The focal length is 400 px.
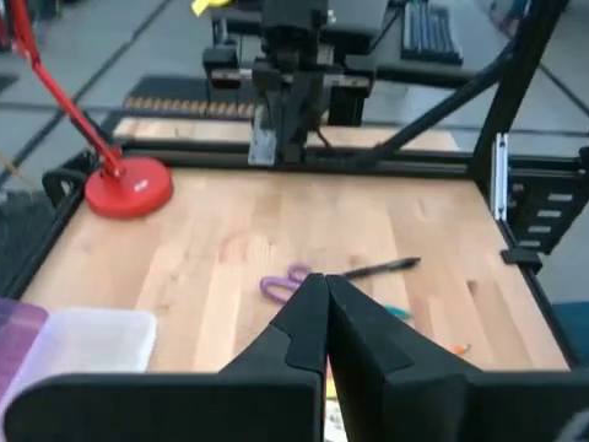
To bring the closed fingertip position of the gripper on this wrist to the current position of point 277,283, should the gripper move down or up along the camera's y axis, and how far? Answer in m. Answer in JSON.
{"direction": "down", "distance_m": 0.068}

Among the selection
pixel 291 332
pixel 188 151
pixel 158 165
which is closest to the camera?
pixel 291 332

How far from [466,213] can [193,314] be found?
492 millimetres

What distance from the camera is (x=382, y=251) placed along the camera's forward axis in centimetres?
62.7

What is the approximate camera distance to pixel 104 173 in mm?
672

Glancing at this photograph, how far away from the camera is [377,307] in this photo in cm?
8.4

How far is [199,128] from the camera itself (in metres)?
0.86

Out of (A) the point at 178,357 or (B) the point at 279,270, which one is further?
(B) the point at 279,270

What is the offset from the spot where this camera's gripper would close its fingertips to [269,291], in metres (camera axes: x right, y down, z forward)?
(-0.044, 0.079, 0.446)

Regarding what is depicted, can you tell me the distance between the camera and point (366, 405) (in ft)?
0.22

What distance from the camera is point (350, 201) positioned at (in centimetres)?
71.0

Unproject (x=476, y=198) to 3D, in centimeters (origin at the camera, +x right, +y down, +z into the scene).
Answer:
(33.6, -4.2, 73.5)

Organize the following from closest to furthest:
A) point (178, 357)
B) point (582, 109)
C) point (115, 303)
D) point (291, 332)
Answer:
1. point (291, 332)
2. point (178, 357)
3. point (115, 303)
4. point (582, 109)

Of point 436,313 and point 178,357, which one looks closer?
point 178,357

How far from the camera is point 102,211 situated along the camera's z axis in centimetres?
64.9

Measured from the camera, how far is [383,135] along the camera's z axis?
870mm

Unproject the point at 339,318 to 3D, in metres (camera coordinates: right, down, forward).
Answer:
(0.009, 0.020, 0.083)

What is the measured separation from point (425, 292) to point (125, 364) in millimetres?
405

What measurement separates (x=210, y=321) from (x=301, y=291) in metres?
0.46

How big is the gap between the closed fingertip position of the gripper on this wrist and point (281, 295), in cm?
45.5

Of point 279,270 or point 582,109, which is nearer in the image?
point 279,270

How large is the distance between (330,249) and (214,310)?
20.3 centimetres

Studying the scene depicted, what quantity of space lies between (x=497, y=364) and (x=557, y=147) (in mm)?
2459

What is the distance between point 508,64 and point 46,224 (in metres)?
0.77

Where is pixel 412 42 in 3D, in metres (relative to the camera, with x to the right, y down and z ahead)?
(0.308, -0.466, 1.038)

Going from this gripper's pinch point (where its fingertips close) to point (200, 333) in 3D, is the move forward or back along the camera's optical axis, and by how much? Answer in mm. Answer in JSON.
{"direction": "forward", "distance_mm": 398}

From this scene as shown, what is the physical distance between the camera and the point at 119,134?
824mm
